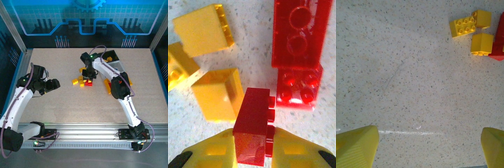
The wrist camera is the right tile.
Prompt: What left-right and up-down translation of the end effector aligns it with the red brick at x=503, y=35, leaving depth alone? [inches]
Response: 6.6 right, 1.2 up

Prompt: What's the approach distance from the fingertips to the red brick at x=503, y=35? [inches] Leave out the unit.
Response: 10.4

